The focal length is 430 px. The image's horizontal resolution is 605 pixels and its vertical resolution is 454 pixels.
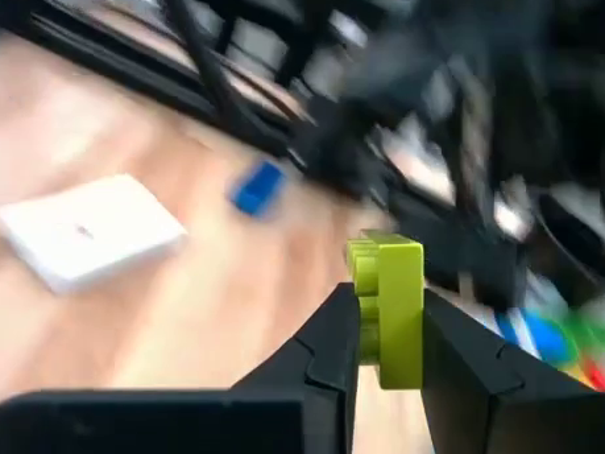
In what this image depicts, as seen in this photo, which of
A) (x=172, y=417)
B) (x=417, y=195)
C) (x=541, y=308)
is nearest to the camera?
(x=172, y=417)

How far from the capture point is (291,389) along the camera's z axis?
0.191 ft

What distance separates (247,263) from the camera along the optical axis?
384 mm

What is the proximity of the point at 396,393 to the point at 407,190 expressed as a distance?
0.958ft

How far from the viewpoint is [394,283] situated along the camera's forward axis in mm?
91

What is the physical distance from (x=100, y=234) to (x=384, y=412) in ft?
0.826

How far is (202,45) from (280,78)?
37.2 cm

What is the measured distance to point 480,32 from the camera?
0.157m

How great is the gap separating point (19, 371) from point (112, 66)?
12.97 inches

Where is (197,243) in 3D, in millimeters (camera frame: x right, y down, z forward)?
(-88, 14, 375)

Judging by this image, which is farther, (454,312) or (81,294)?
(81,294)

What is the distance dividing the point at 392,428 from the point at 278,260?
0.565 ft

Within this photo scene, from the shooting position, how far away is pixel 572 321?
0.432m

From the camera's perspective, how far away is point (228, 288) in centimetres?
35.5

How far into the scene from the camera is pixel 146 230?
0.336m

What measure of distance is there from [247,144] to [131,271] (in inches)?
8.96

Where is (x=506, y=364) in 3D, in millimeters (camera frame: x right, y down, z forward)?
(32, 21, 63)

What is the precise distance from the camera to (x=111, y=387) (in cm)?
26.8

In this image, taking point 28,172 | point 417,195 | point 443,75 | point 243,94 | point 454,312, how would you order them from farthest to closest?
1. point 417,195
2. point 243,94
3. point 28,172
4. point 443,75
5. point 454,312

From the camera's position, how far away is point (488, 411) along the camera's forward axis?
5.8 cm

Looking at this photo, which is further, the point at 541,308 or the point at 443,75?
the point at 541,308

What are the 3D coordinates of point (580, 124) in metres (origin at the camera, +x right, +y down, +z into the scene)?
(0.119, -0.044, 0.172)

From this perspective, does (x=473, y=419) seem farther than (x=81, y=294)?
No
